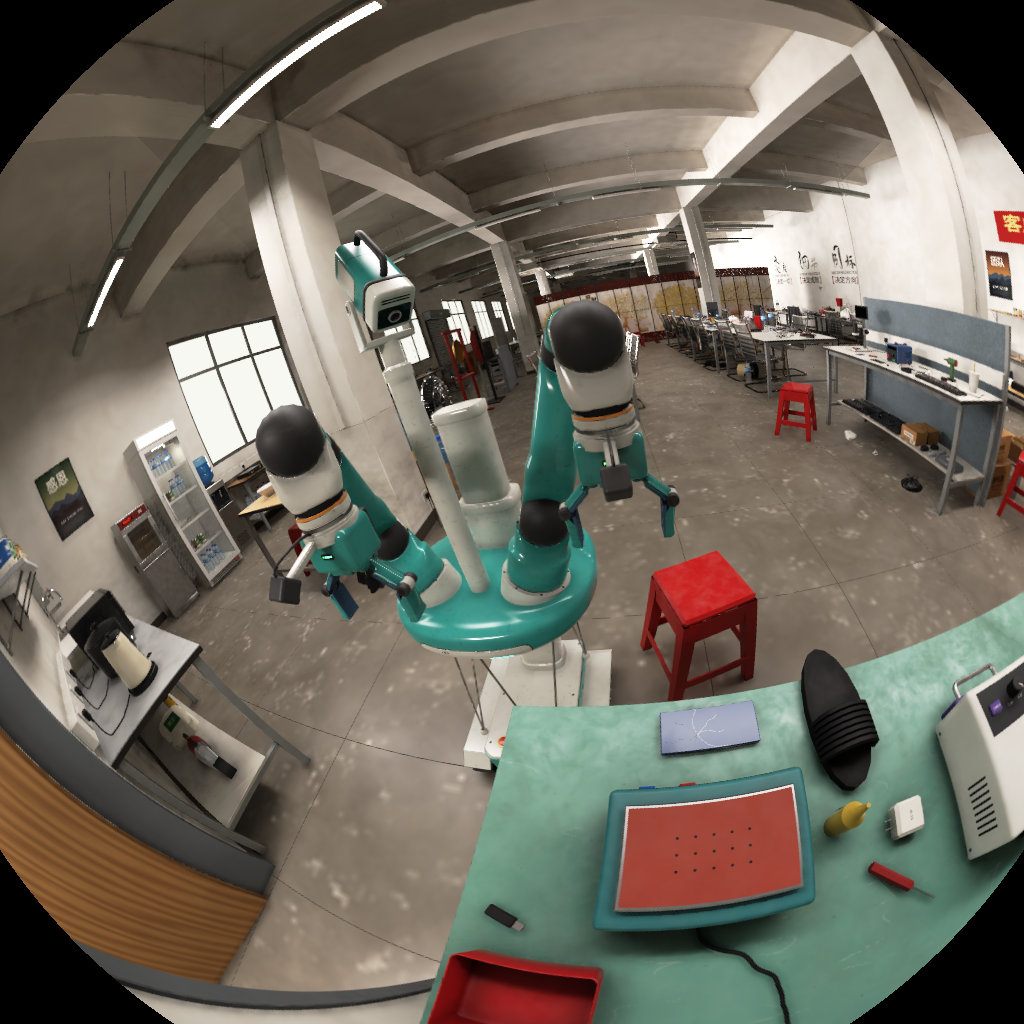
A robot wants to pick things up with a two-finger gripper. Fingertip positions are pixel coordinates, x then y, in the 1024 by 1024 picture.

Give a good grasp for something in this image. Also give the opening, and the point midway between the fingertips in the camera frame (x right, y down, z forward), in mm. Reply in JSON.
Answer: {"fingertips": [[887, 802], [916, 837]], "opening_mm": 84, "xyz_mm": [505, 399, 148]}

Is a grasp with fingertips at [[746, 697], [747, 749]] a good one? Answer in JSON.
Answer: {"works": false, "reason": "off_balance"}

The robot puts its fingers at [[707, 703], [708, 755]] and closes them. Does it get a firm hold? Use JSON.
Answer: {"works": true}

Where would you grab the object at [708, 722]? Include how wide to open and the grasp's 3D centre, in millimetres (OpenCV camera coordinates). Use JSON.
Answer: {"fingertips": [[706, 703], [712, 754]], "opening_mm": 90, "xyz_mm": [292, 319, 426]}

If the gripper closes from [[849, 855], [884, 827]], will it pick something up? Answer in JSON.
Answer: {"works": false, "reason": "misses"}

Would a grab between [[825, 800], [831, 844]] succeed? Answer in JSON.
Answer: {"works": false, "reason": "misses"}

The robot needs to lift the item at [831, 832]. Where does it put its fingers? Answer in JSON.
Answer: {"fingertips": [[850, 797], [860, 829]]}

